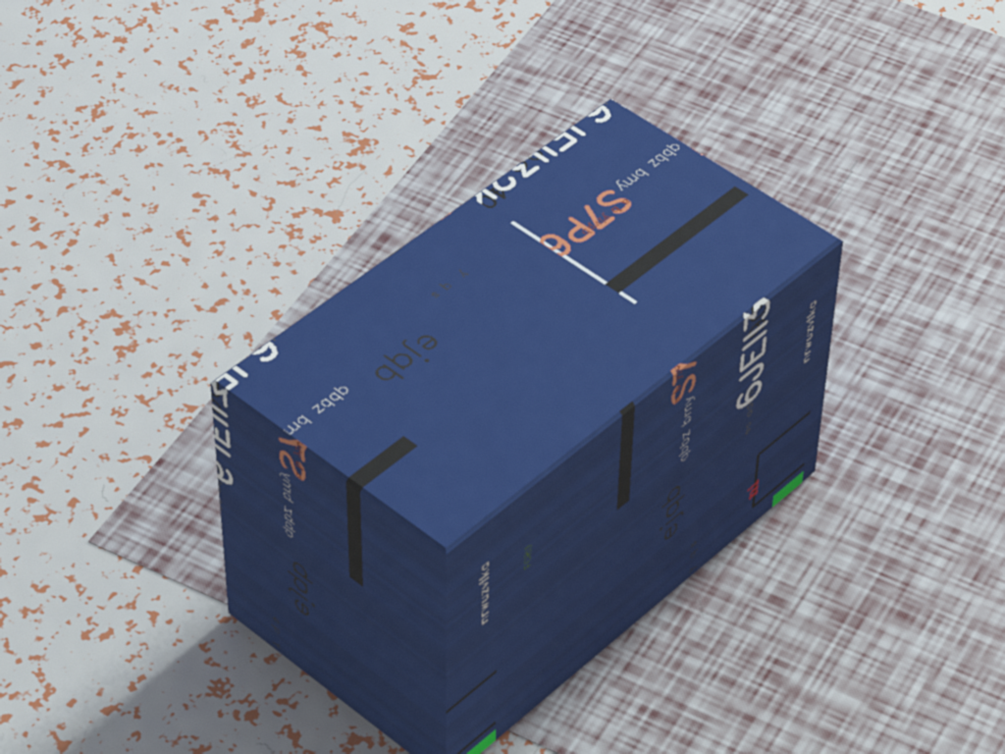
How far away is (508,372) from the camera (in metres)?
0.64

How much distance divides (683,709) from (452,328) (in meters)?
0.10

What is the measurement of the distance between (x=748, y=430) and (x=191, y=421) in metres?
0.13

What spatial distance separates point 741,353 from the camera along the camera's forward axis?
662 mm

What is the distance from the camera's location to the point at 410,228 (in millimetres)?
778

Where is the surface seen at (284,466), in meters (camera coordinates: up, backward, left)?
(-0.018, -0.636, 0.044)

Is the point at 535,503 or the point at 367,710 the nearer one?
the point at 535,503

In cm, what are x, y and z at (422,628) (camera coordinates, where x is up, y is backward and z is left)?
(-5.0, -63.2, 1.6)

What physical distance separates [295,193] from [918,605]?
19.4 cm

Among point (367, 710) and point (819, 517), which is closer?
point (367, 710)

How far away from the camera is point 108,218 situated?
2.559 feet

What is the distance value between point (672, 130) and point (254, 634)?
0.630 feet

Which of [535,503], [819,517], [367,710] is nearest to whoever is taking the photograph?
[535,503]

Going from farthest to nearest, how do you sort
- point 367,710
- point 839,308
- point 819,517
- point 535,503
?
point 839,308
point 819,517
point 367,710
point 535,503

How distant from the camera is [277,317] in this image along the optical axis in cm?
75.7

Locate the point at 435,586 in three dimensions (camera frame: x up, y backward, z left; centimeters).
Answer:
(-4.1, -61.9, 1.3)

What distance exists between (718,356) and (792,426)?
5.2cm

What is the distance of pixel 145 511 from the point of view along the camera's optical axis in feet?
2.34

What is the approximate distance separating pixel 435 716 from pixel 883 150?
0.23 m

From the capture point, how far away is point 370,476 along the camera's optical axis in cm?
62.1

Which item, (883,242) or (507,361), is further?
(883,242)

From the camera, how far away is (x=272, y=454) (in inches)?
25.08

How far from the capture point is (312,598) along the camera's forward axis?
25.94 inches
